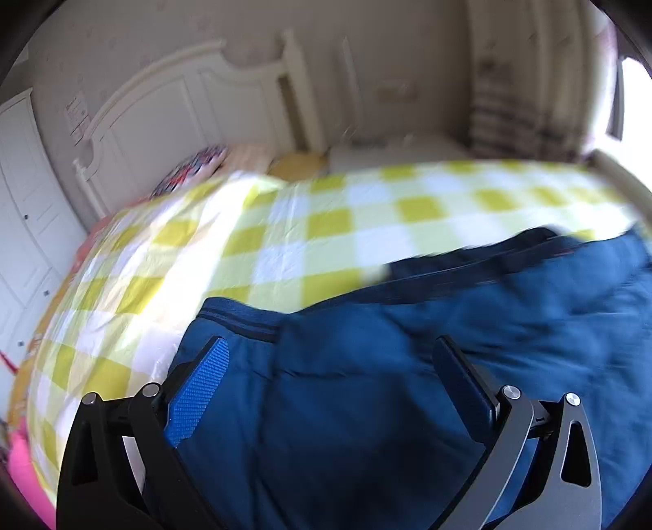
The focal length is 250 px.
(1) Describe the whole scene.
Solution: A bed with a pale headboard is spread with a checked cover, and a padded blue garment or similar item lies across the near side. A few pillows rest by the headboard, with a wardrobe to the left and a patterned curtain beside a bright window to the right. The two jaws of a gripper reach in from the bottom of the view.
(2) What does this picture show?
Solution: It shows a bedroom seen from a gripper's camera, with a puffy blue item lying on a bed in front of the jaws.
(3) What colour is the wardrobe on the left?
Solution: The wardrobe is white.
(4) For the log: distance between the yellow-and-white checked cover at 285,228 and the white headboard at 175,106 in millimeters?
Solution: 1043
